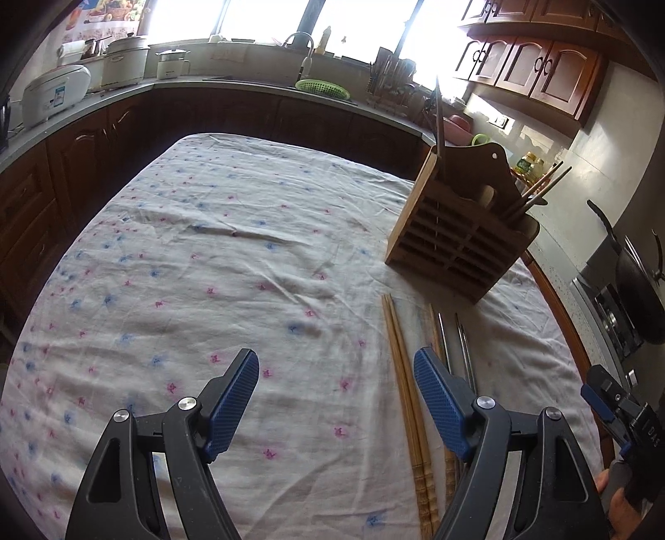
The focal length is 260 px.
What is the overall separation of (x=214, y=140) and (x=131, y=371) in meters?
0.493

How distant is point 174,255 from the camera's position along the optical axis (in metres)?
0.233

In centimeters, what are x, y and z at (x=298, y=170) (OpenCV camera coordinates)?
(-6.8, -19.9, 44.8)

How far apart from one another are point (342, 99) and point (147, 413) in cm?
160.0

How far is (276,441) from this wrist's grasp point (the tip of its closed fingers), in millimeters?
91

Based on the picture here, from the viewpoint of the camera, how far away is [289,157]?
0.480 metres

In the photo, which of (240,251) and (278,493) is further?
(240,251)

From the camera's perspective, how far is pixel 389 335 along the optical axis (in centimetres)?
25.2

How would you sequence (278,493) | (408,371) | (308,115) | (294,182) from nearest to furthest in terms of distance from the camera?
(278,493) < (408,371) < (294,182) < (308,115)

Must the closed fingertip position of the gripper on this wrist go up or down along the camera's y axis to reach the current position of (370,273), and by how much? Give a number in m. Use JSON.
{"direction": "up", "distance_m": 0.043}

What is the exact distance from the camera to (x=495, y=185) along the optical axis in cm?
27.9

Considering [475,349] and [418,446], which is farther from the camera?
[475,349]

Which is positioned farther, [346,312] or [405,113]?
[405,113]

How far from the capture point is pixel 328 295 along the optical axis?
26.3cm

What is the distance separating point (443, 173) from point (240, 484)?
13.19 inches

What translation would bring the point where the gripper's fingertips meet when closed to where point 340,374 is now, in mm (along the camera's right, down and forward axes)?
(4, 43, 78)

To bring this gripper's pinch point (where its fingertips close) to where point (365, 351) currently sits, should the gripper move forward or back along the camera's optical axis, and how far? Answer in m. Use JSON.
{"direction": "forward", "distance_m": 0.101}

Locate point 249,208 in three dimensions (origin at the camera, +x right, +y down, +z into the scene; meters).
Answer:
(-0.113, -0.094, 0.324)

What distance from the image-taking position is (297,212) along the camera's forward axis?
35.0cm

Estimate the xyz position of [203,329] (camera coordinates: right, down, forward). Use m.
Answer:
(-0.108, 0.040, 0.195)

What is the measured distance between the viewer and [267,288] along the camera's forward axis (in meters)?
0.245

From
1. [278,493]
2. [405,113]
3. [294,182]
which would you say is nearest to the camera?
[278,493]

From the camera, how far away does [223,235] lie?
0.905ft

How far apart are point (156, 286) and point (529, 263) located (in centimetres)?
75.5

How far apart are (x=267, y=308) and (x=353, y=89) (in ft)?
6.091

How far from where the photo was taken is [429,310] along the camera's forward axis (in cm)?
29.6

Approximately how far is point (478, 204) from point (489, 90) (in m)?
1.743
